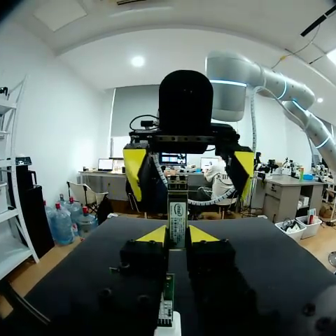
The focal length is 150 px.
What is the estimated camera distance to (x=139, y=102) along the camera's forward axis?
2.927m

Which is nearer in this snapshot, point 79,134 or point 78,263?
point 78,263

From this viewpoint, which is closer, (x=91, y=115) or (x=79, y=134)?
(x=79, y=134)

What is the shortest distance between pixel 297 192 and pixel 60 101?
11.940 ft

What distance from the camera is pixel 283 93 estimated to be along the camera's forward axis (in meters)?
0.269

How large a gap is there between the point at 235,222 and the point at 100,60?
8.805 feet

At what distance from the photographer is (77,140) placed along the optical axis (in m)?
2.259

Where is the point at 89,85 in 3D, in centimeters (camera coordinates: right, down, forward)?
(-161.3, -165.5, 232.6)

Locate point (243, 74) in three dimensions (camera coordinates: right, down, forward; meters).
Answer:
(0.156, -0.201, 0.233)

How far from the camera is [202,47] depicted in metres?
1.525

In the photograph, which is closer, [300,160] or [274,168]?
[274,168]

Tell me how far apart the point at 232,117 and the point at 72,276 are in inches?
19.89

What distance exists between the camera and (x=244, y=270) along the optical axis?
250 millimetres

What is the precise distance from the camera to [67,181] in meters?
2.016

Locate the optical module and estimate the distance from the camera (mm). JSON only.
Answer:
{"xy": [177, 208], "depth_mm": 113}

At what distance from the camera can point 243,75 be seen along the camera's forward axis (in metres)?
0.236

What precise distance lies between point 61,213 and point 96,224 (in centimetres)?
46.5

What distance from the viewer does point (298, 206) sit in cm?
140.4
